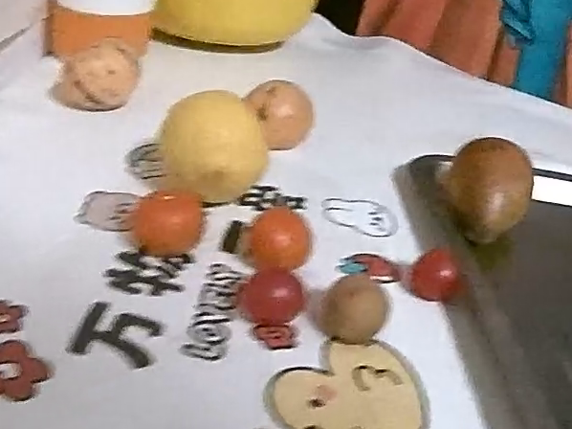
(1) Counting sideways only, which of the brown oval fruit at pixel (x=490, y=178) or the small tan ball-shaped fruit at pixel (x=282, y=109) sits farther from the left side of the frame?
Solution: the brown oval fruit
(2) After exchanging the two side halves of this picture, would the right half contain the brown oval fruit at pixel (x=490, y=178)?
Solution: no
